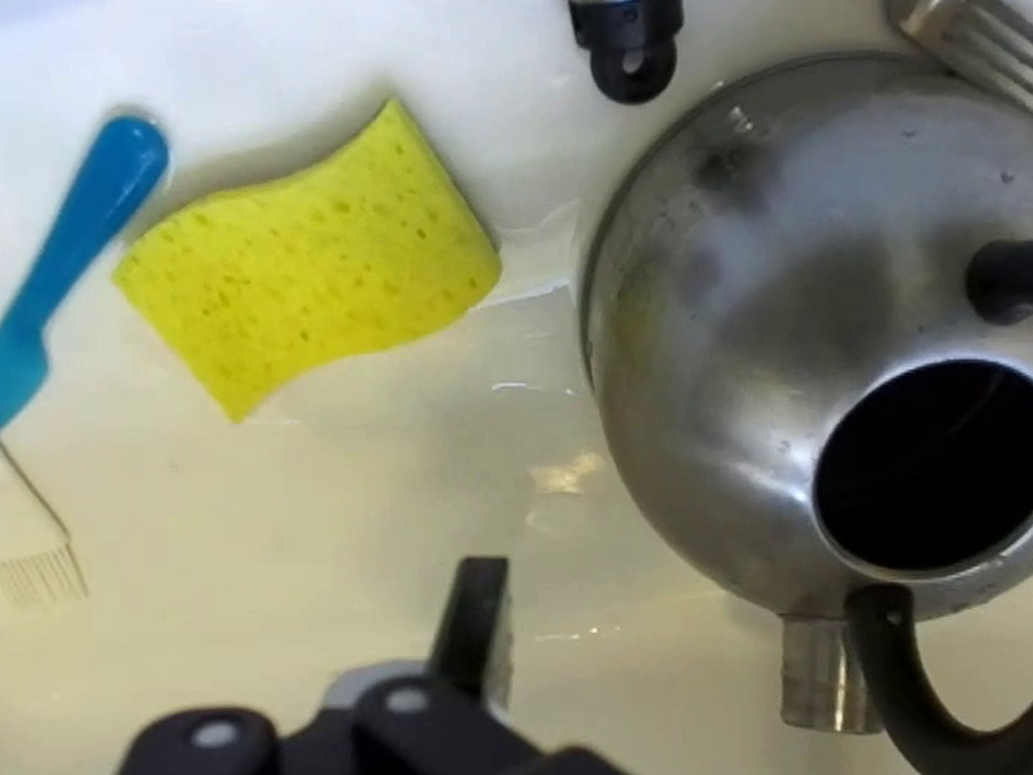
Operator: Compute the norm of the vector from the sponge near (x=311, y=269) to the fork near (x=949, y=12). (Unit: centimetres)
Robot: 23.1 centimetres
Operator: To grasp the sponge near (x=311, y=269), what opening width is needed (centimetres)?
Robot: 6.7 centimetres
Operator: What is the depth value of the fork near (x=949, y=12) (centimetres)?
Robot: 34.5 centimetres
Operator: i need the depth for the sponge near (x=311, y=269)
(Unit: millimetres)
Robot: 378 millimetres
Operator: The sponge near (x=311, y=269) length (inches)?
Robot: 4.7 inches
